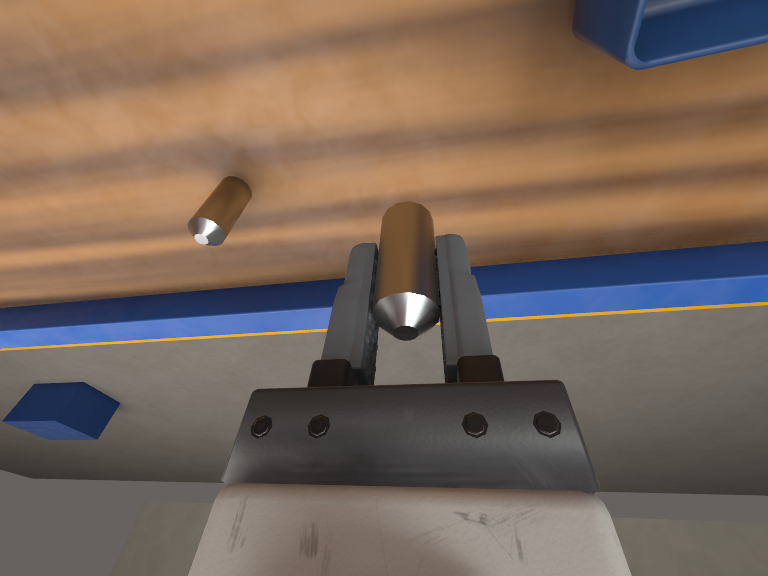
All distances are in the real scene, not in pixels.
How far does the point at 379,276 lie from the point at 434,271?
1.9 centimetres

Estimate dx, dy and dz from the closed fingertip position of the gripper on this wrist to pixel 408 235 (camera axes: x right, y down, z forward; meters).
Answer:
(-0.001, -0.005, -0.015)

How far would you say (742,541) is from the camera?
178.68 inches

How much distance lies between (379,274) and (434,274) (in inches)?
0.73

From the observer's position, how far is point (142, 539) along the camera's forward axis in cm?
587.8

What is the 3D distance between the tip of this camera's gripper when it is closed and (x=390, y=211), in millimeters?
19

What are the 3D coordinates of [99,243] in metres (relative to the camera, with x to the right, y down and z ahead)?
(-0.246, -0.038, 0.279)

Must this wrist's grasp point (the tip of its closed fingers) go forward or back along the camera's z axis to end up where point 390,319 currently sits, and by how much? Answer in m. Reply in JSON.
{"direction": "back", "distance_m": 0.032}

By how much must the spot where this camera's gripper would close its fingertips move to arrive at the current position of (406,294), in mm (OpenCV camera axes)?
(-3, 15, -33)

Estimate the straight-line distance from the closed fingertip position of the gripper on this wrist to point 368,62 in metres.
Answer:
0.117

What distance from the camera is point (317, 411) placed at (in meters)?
0.069

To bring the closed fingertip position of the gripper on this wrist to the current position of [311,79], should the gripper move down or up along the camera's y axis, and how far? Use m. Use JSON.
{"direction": "up", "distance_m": 0.103}

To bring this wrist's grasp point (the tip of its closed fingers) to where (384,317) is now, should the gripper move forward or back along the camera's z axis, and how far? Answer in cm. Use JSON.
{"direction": "back", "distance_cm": 3.0}

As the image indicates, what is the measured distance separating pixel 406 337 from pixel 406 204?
0.185 feet

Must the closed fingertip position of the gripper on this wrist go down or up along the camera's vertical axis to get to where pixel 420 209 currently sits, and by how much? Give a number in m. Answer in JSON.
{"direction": "up", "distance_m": 0.018}

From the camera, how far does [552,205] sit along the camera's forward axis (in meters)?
0.228

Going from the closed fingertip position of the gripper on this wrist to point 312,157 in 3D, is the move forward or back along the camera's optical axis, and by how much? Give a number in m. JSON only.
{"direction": "forward", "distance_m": 0.083}

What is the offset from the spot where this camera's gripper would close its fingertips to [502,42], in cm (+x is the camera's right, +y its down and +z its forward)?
(5.0, -11.1, 3.4)

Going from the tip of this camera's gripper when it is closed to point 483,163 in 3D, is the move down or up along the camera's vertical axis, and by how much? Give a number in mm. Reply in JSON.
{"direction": "up", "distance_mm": 67}

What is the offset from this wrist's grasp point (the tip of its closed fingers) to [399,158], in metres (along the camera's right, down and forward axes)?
(0.000, -0.071, 0.080)
